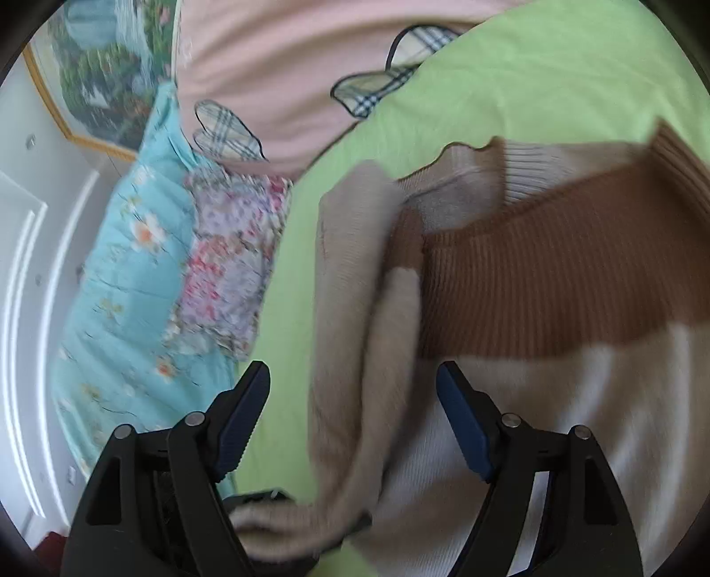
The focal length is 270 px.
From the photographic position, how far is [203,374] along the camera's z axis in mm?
556

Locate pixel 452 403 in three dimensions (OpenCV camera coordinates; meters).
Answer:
(0.037, 0.041, 0.090)

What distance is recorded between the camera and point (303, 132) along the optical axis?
37.8 centimetres

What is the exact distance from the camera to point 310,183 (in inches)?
16.87

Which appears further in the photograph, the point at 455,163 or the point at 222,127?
the point at 222,127

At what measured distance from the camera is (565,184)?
95 mm

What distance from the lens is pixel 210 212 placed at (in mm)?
539

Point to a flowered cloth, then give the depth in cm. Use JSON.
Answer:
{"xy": [226, 266], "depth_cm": 54.2}

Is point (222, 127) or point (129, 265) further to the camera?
point (129, 265)

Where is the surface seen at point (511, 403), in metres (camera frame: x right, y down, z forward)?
(0.068, 0.048, 0.095)

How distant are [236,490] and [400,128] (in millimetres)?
684

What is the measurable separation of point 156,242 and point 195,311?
196 millimetres

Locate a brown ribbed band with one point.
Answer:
[554,275]

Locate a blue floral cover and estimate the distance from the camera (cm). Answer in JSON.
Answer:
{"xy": [124, 284], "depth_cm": 46.2}

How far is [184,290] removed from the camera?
52.8 cm

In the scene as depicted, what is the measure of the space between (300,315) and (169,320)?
1.255 feet

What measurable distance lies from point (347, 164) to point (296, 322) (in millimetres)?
235

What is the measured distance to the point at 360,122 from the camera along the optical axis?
32.5 cm

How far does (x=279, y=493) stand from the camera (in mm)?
154

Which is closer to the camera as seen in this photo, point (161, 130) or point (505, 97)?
point (505, 97)
